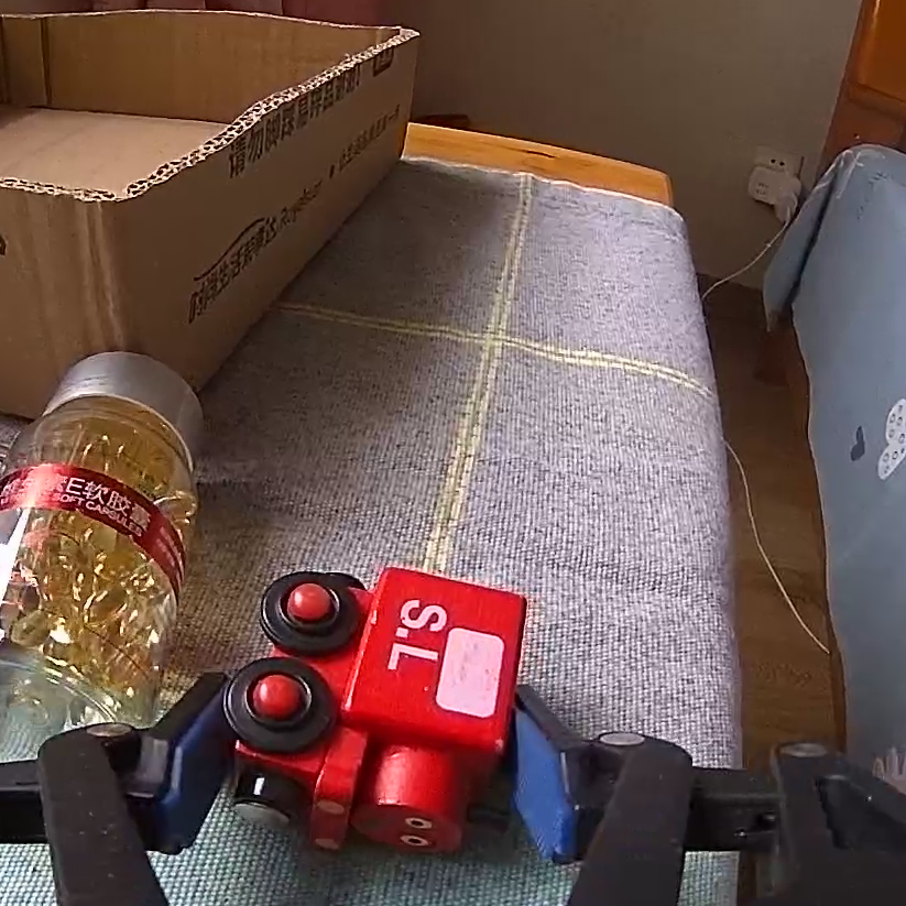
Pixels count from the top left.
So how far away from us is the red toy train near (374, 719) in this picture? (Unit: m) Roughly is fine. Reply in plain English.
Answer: Along the camera's viewing axis, the red toy train near (374, 719) is 0.12 metres out.
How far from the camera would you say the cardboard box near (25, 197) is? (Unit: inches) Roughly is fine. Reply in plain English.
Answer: From where the picture was taken, the cardboard box near (25, 197) is about 7 inches away.
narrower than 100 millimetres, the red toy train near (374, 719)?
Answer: Yep
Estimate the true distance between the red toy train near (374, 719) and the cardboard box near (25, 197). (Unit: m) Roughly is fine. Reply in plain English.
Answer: From the red toy train near (374, 719) to the cardboard box near (25, 197) it is 0.14 metres.
